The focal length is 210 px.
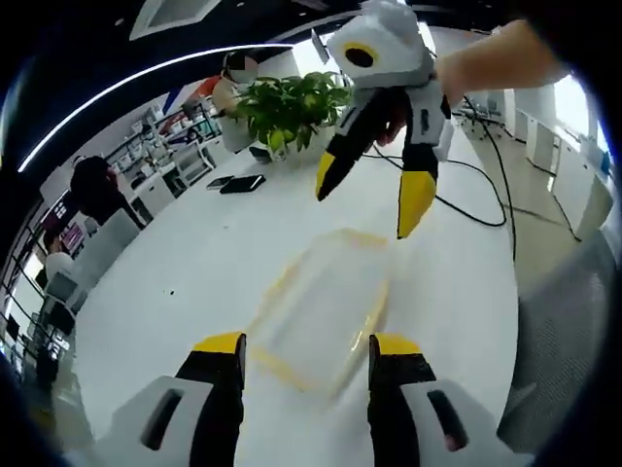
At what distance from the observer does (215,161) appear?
2.800m

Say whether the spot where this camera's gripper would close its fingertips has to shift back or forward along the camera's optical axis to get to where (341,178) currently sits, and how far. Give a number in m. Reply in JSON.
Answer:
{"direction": "forward", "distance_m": 0.072}

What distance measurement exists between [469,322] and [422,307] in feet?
0.234

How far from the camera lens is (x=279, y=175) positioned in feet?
2.039

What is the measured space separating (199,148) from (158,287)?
2915mm

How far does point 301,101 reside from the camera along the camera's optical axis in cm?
47.1

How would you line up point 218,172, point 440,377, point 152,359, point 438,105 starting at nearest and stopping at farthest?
1. point 438,105
2. point 440,377
3. point 152,359
4. point 218,172

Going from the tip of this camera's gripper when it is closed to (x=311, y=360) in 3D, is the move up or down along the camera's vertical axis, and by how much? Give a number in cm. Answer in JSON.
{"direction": "down", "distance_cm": 8.9}

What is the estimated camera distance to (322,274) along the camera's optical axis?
0.304m

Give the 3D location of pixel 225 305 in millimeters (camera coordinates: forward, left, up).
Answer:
(305, 133, -104)

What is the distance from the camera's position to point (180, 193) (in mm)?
2459

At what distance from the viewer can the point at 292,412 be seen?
0.168 meters

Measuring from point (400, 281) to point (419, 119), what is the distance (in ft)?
0.681

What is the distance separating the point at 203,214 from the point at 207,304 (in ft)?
1.183

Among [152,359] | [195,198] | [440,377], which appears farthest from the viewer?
[195,198]

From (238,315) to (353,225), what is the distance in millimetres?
248

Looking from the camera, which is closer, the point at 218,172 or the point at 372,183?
the point at 372,183

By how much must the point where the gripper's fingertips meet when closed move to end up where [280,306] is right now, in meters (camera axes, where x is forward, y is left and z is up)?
(0.155, 0.036, -0.042)

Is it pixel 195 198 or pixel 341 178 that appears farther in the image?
pixel 195 198

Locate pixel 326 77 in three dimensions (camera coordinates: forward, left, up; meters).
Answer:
(0.452, -0.053, 0.472)

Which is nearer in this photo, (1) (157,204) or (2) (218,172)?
(2) (218,172)

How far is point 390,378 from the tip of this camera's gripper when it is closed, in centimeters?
7.0

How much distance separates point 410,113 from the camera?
0.405 ft

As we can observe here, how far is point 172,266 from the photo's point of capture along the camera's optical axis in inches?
16.88

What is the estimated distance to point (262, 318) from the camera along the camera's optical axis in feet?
0.891

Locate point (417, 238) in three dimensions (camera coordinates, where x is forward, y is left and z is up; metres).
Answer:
(0.302, -0.179, 0.004)

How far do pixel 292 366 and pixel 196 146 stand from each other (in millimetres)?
3206
